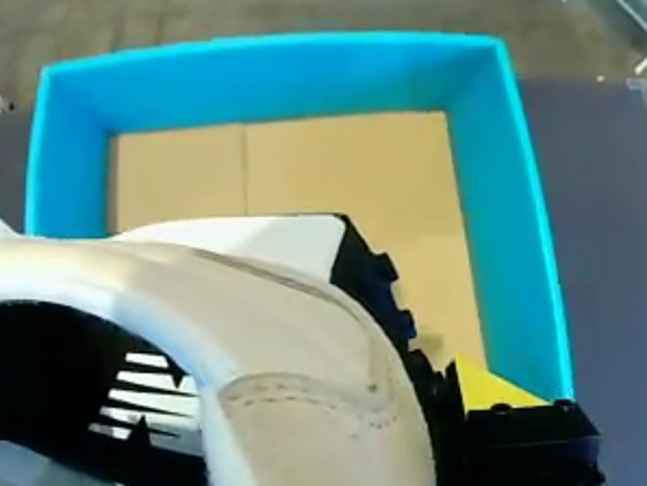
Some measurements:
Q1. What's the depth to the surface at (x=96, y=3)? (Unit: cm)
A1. 128.1

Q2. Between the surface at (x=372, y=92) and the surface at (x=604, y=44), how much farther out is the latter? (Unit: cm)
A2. 100.2

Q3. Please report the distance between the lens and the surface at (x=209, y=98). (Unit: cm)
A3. 38.1

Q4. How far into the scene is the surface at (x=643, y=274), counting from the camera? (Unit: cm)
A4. 44.9

